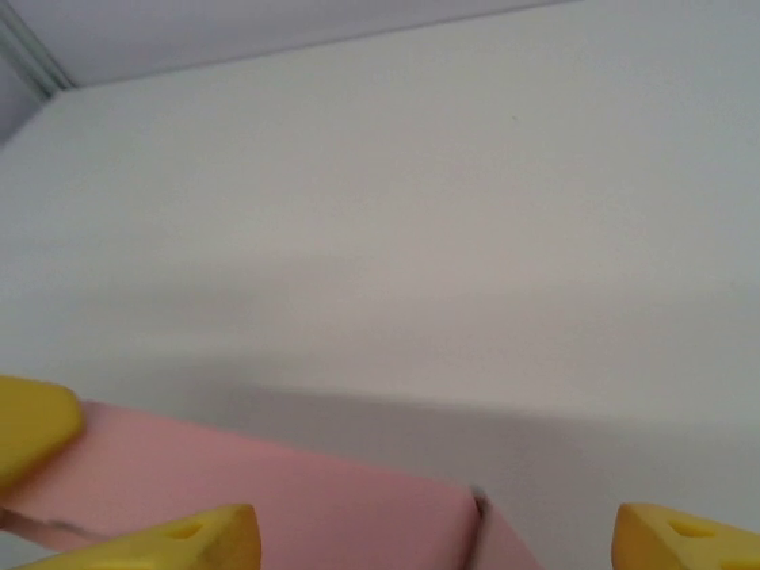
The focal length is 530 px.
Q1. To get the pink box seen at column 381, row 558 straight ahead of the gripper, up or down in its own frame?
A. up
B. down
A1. B

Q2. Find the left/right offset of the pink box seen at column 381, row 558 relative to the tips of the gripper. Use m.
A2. Left by 0.014 m

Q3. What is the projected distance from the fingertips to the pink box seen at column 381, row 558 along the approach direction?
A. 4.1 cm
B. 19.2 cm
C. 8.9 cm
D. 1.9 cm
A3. D

